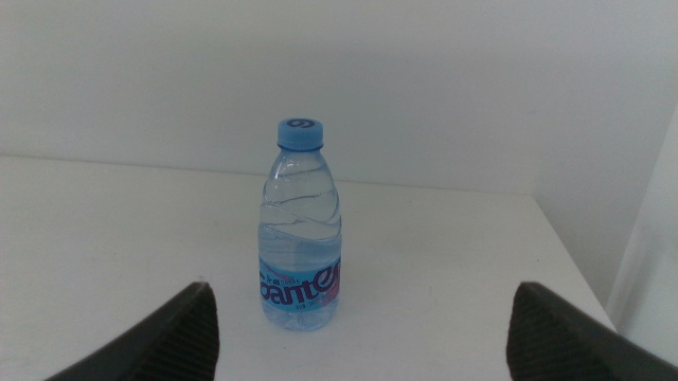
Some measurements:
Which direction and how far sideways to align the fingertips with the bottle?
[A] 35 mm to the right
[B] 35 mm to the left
B
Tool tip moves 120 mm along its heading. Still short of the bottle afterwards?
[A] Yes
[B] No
A
